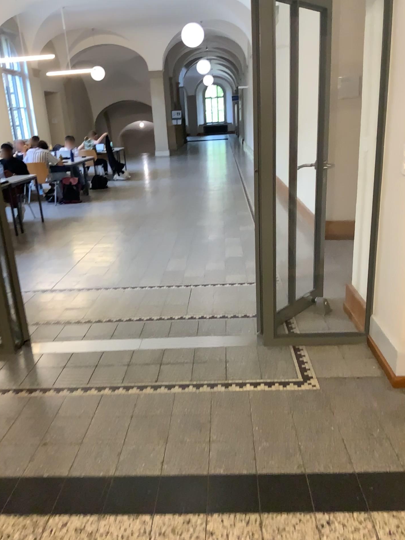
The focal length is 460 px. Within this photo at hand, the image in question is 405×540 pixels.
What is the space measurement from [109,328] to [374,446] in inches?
77.8

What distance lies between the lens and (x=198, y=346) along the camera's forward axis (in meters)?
2.98

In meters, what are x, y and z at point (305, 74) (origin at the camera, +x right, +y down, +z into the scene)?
(0.79, -1.49, 3.45)

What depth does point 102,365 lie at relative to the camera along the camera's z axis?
2.82m

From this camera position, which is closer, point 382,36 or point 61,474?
point 61,474

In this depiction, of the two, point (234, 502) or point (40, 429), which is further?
point (40, 429)

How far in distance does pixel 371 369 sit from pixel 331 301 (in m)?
0.93

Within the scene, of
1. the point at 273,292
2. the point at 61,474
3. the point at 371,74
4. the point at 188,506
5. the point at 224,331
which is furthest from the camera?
the point at 224,331

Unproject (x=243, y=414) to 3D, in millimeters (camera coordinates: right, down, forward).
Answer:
(206, 721, 2286)

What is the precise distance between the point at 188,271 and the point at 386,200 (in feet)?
7.39

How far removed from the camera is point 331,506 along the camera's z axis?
173 cm

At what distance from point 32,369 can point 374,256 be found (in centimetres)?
221

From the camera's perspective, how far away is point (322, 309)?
330 centimetres

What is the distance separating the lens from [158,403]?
7.90 ft

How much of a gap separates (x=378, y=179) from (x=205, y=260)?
89.9 inches

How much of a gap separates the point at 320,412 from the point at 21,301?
2.17 meters

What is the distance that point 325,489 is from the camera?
5.94 feet

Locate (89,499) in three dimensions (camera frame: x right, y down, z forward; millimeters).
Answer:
(-447, 913, 1823)

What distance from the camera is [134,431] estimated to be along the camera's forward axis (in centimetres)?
220

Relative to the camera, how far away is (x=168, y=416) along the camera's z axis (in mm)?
2302

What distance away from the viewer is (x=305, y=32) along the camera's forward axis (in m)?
3.26

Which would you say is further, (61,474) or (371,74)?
(371,74)

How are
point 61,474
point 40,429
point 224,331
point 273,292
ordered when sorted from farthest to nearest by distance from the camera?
1. point 224,331
2. point 273,292
3. point 40,429
4. point 61,474
